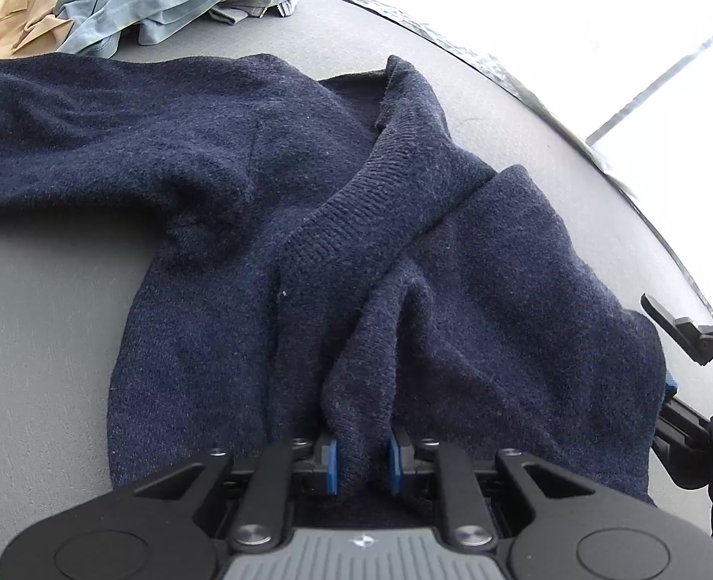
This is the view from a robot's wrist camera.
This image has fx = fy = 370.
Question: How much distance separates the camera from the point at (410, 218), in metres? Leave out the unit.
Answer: 0.147

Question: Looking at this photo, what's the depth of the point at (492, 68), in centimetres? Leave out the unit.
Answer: 44.8

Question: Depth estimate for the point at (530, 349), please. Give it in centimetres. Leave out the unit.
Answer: 15.2

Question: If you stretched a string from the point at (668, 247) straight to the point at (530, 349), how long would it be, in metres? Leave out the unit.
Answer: 0.602

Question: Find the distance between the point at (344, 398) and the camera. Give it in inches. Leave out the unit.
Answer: 4.5

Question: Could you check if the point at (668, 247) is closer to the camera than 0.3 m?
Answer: no

